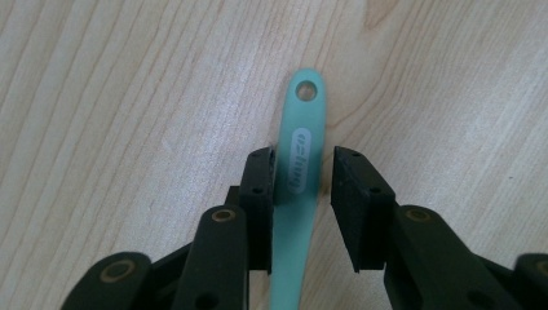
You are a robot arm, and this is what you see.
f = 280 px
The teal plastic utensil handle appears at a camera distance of 0.106 m.
